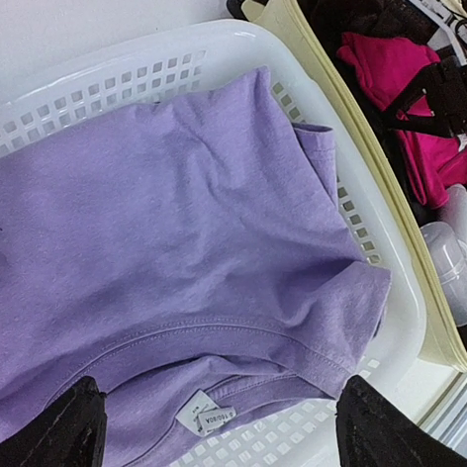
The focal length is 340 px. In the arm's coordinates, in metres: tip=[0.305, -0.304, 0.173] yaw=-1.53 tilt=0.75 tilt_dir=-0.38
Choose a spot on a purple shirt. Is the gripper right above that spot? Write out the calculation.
Purple shirt: pixel (145, 220)
Going straight down, the gripper lands at: (161, 351)
Error right in the image ≈ -0.011 m
Error up in the image ≈ 0.078 m
Image right, in the arm's axes = (cos(yaw), sin(yaw)) = (cos(-1.53), sin(-1.53)) = (0.041, -0.999)
Image up, in the arm's axes = (-sin(yaw), cos(yaw)) = (0.999, 0.041)
Move = error right · image right + error up · image up = -0.011 · (0.041, -0.999) + 0.078 · (0.999, 0.041) = (0.077, 0.014) m
Goal = tip + move = (0.305, -0.304) + (0.077, 0.014) = (0.382, -0.290) m
Distance to move = √(0.077² + 0.014²) = 0.078 m
Lined up (within 0.02 m)? 0.078 ≥ 0.02, so no
